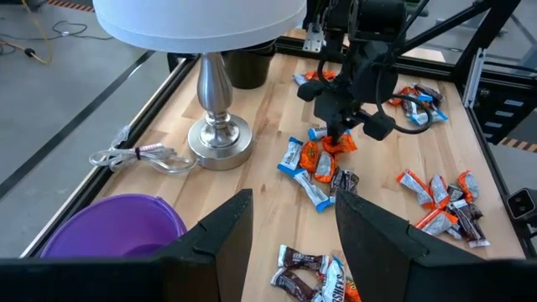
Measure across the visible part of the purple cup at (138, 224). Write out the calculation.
True size: about 13.9 cm
Endpoints: (61, 226), (183, 224)
Size in the image = sqrt((183 - 61)^2 + (226 - 224)^2) = 122 px
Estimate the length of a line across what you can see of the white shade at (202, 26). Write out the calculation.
True size: about 20.5 cm
Endpoints: (101, 26), (294, 26)
Size in the image = 294 - 101 = 193 px
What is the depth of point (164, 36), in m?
0.257
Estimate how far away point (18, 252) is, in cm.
122.9
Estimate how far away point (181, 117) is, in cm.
60.8
